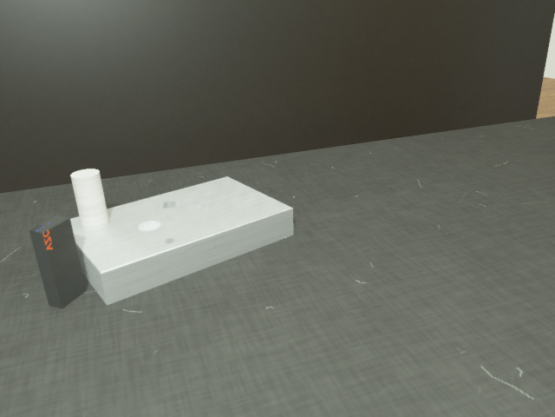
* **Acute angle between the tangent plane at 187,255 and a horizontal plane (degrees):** 90
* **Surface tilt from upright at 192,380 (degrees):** 90
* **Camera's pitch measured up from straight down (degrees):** 66
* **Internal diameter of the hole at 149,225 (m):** 0.016
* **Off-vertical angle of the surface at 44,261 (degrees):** 0
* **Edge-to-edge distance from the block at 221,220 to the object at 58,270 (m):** 0.005
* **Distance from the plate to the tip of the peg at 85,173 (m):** 0.039
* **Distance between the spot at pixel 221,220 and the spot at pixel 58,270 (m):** 0.112
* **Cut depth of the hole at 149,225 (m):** 0.005
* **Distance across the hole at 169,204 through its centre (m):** 0.014
